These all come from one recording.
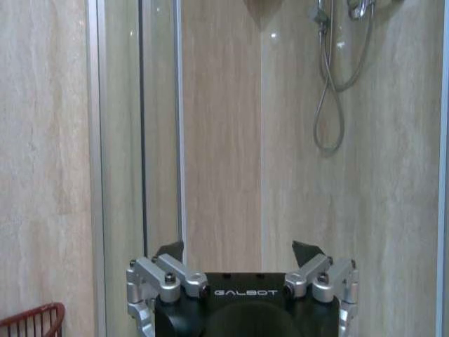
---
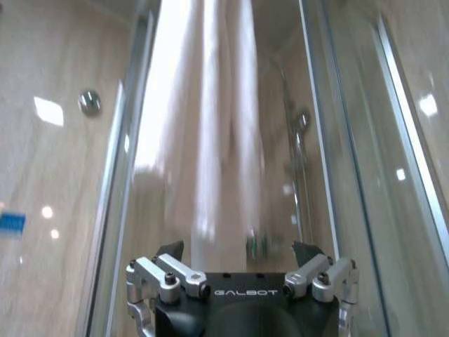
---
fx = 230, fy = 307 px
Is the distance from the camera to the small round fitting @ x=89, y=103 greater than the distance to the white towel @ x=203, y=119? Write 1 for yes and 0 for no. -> 1
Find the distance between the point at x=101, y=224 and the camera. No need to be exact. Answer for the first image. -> 735 millimetres
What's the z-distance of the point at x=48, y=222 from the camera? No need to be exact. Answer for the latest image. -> 788 millimetres
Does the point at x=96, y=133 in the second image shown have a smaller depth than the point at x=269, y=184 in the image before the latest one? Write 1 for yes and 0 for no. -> 1
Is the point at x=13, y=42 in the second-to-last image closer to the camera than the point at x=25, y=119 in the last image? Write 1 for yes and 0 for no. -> 1
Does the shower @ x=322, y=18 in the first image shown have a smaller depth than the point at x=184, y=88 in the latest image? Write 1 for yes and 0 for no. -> 0
